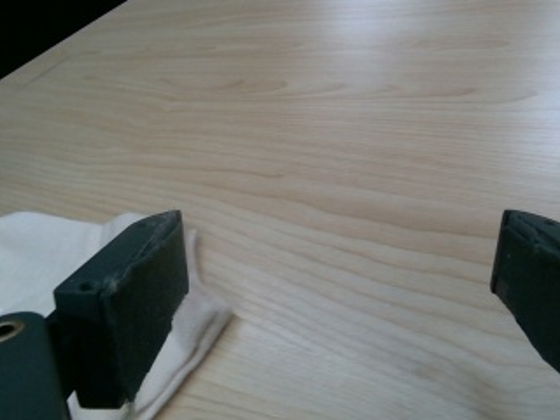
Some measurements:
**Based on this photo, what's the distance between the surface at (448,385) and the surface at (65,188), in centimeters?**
About 26.9 centimeters apart.

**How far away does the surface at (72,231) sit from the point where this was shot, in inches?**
Roughly 9.1 inches.

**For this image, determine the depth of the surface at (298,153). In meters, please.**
Depth: 0.228 meters.

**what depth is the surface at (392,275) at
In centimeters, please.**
I'd say 15.5 centimeters.

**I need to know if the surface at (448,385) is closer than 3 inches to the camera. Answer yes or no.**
no

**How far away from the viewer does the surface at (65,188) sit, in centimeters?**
Roughly 27.8 centimeters from the viewpoint.

